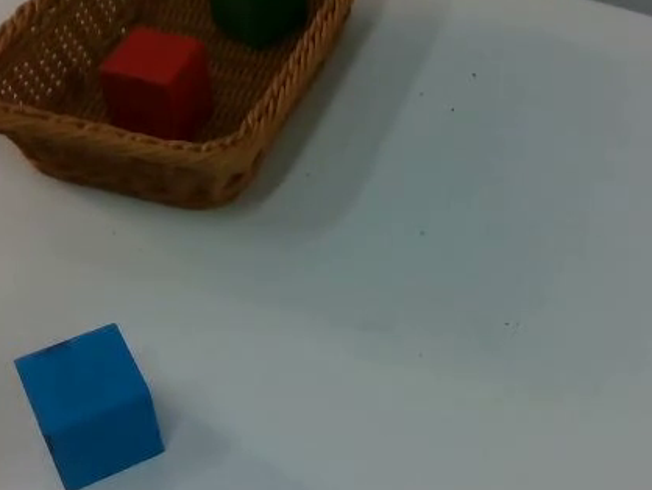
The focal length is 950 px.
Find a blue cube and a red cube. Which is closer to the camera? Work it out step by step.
Blue cube: at (85, 384), depth ~ 43.4 cm
Red cube: at (153, 77), depth ~ 56.9 cm
Compare the depths: 43.4 < 56.9
Closer: blue cube
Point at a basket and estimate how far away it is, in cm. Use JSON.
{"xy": [28, 83], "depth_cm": 61.0}
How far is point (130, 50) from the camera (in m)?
0.588
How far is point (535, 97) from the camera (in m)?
0.651
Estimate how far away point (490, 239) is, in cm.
56.2
